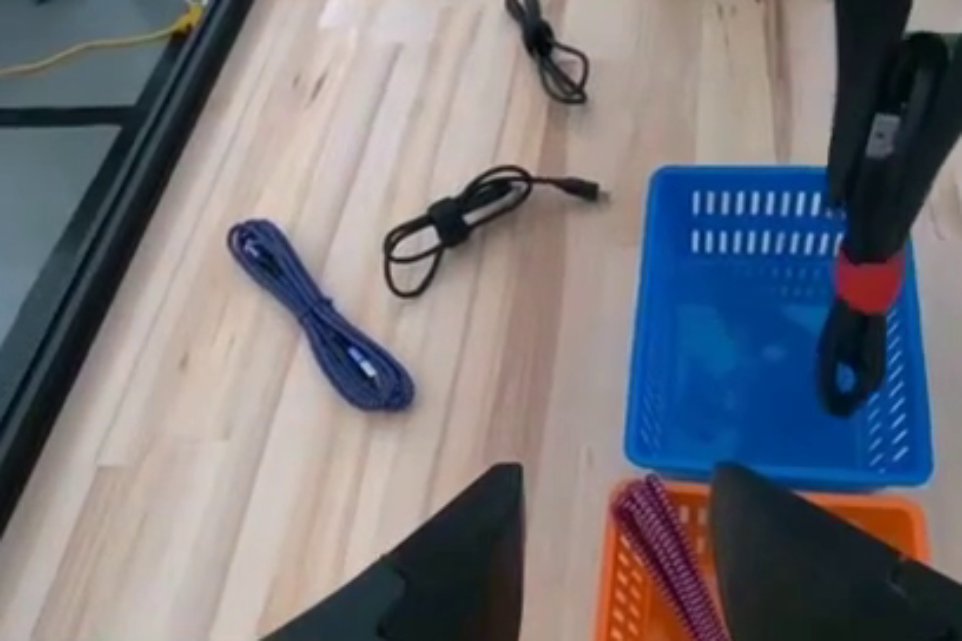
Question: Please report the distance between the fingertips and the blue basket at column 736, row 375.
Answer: The gap from the gripper tips to the blue basket at column 736, row 375 is around 271 mm.

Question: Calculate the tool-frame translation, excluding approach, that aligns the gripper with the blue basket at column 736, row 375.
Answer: To center the blue basket at column 736, row 375 on the tool axis, the gripper moves 78 mm to the right and 73 mm down.

